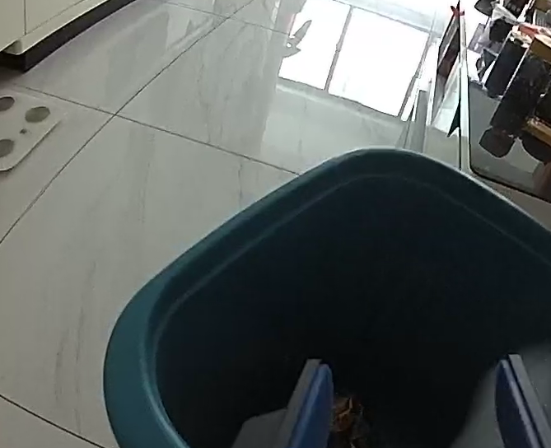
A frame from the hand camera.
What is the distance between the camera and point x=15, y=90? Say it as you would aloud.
one hundred thirty centimetres
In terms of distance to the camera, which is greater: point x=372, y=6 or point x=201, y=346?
point x=372, y=6
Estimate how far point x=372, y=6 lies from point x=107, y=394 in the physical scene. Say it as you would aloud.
two hundred forty-three centimetres
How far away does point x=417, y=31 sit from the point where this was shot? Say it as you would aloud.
two hundred fourteen centimetres
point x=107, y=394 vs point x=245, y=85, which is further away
point x=245, y=85
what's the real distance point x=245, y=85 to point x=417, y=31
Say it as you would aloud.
one hundred five centimetres
